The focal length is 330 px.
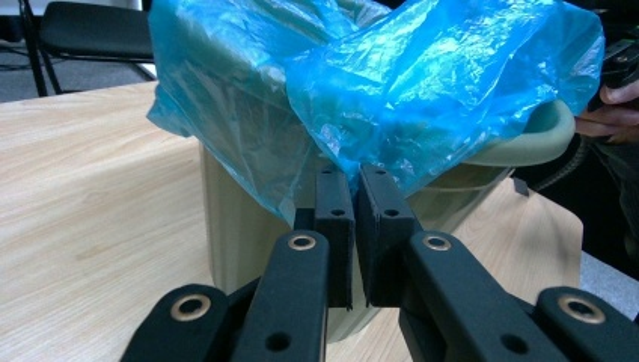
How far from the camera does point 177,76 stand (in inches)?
4.81

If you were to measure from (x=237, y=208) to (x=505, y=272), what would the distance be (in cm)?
31.1

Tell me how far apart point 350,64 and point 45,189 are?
0.312 meters

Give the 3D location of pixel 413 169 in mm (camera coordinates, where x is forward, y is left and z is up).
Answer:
(113, -32, 4)

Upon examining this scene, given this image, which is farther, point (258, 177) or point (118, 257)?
point (118, 257)

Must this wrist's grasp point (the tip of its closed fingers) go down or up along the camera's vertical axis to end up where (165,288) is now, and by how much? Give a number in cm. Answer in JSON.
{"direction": "down", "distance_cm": 7.4}

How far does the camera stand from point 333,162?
111mm

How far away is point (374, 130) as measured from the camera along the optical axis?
0.367ft

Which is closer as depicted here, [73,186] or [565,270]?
[73,186]

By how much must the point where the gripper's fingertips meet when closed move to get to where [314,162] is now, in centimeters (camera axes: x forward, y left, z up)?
(0.3, 1.1, 1.4)

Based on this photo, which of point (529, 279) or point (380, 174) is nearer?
point (380, 174)

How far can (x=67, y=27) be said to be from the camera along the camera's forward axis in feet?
3.135

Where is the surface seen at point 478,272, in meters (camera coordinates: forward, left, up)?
(0.061, -0.030, -0.017)

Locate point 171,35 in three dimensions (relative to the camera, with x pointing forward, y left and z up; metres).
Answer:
(0.114, 0.052, 0.051)

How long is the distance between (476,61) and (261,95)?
10.2 cm

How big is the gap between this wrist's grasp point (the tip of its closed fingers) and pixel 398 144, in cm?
2.7

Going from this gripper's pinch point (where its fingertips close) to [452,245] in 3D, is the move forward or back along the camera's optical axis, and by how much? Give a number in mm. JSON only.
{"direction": "back", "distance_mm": 43}

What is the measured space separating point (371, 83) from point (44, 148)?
1.193 ft

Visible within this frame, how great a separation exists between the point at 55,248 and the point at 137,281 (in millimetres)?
71

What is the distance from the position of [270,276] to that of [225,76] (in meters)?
0.073

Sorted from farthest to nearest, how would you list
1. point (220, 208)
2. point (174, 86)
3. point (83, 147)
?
point (83, 147), point (220, 208), point (174, 86)

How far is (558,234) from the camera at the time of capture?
17.06 inches

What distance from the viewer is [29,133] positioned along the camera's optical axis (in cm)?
34.1

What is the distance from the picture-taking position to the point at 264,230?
18.5 centimetres

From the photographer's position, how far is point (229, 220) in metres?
0.195

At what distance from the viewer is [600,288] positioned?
129.4 centimetres

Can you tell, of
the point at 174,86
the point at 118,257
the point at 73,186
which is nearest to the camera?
the point at 174,86
